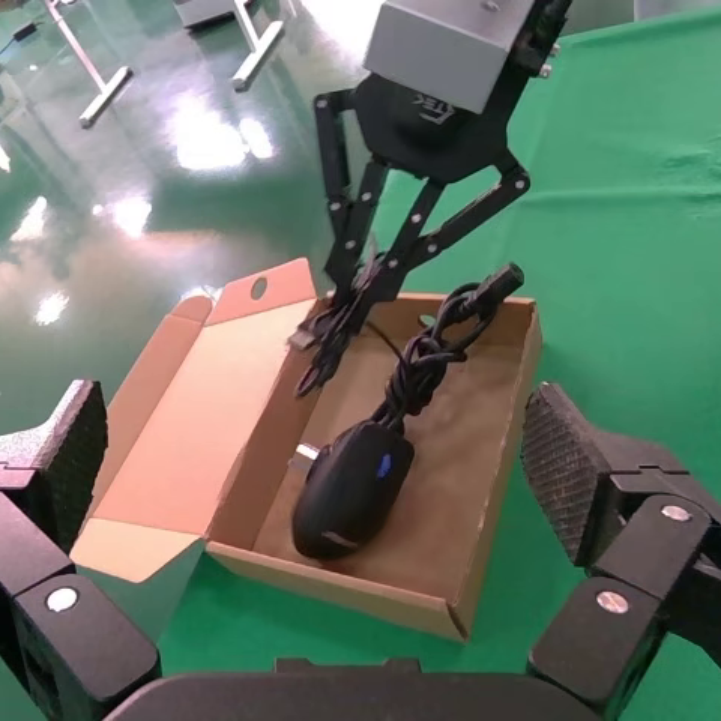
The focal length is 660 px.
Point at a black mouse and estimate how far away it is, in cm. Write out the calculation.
Position in the image: (359, 469)
Opposite edges: (308, 472), (387, 512)
Span in pixels = √((387 - 308)² + (512 - 472)²) = 89 px
Real span ≈ 6.1 cm
Distance from the camera = focal length × real span / span in pixels = 660 × 6.1 / 89 = 45.2 cm
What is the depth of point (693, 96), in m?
0.60
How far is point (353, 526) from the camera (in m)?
0.44
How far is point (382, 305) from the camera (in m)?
0.55
